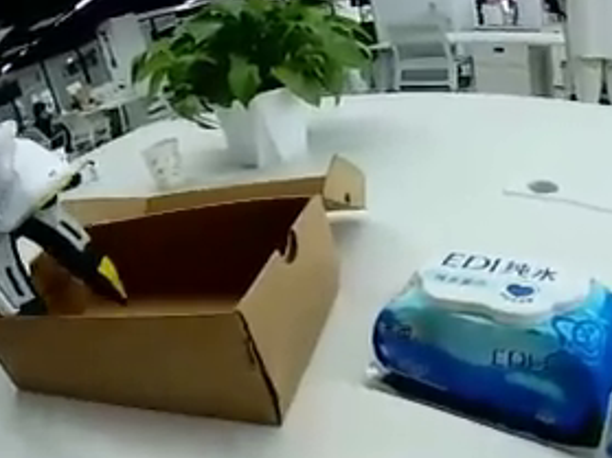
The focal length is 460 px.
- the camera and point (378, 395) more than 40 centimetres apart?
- no
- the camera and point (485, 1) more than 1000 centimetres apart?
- no
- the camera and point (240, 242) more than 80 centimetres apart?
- no
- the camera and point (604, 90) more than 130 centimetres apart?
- yes
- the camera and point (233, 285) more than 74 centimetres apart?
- no
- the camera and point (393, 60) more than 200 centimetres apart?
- yes
